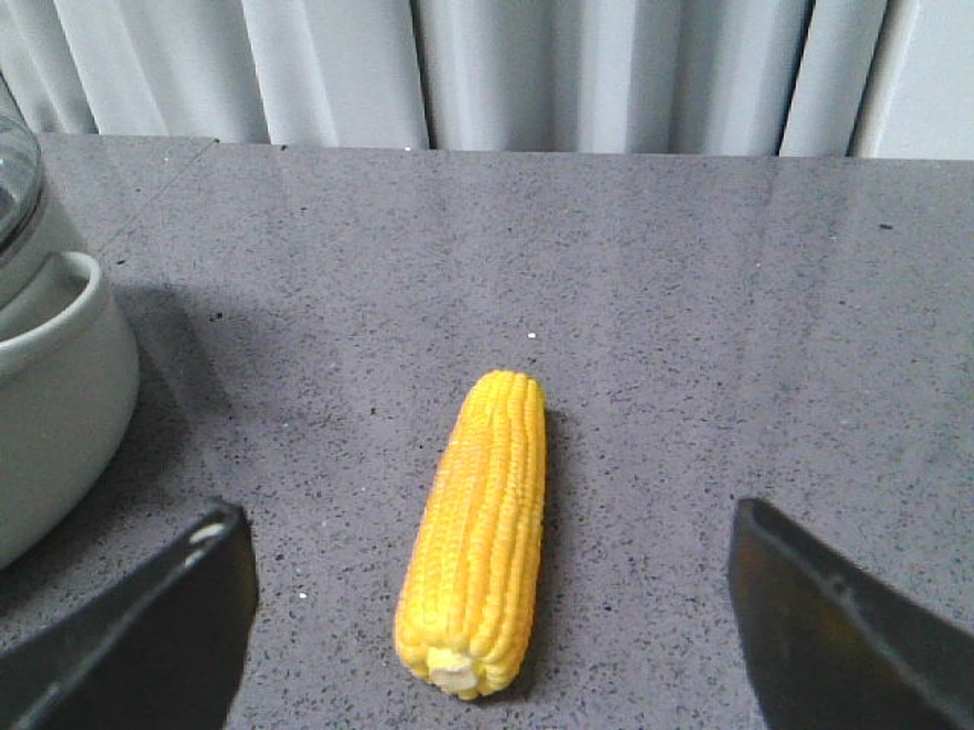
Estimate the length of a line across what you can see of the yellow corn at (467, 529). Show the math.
Real span: about 4.8 cm
Edge pixels: (424, 519), (539, 548)
Span in pixels = sqrt((539 - 424)^2 + (548 - 519)^2) = 119 px
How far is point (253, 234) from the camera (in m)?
0.566
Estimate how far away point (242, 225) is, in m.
0.576
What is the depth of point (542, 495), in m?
0.328
